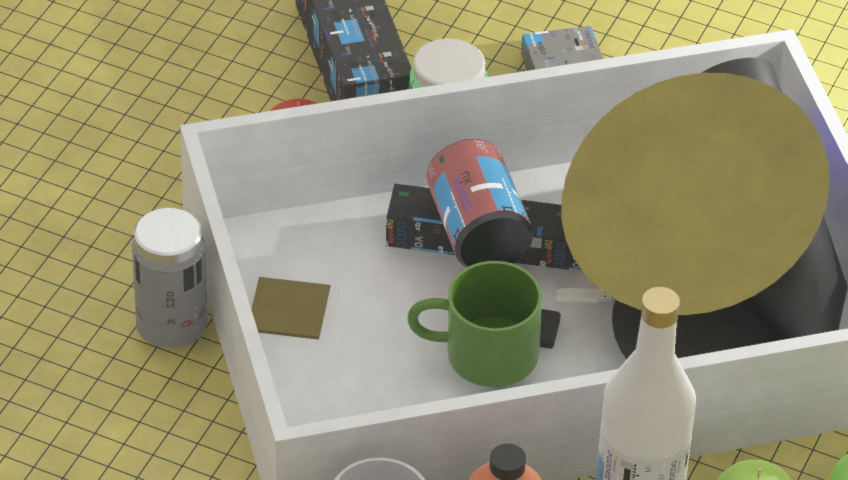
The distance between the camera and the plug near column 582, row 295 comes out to 2.97m.
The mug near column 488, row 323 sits 2.93m from the camera.
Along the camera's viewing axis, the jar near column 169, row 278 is 2.86m out.
